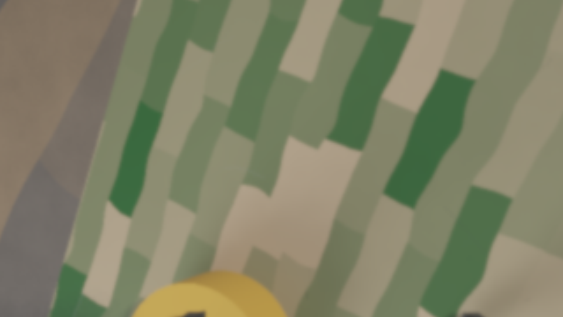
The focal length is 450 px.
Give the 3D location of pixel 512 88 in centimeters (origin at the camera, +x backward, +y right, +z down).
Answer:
(-11.7, 6.4, -1.9)

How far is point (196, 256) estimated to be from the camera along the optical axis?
162 mm

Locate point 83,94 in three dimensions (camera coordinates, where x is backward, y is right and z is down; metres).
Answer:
(-0.187, -0.072, -0.023)

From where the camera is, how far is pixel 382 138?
0.13 metres

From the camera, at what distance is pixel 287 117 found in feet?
0.48

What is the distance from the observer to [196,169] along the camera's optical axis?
6.42 inches

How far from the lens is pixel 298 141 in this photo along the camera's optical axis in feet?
0.48

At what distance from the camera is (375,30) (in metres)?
0.14

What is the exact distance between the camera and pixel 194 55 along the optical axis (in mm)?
164

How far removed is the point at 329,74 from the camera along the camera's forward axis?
142 millimetres

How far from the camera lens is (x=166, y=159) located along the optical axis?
0.553 feet
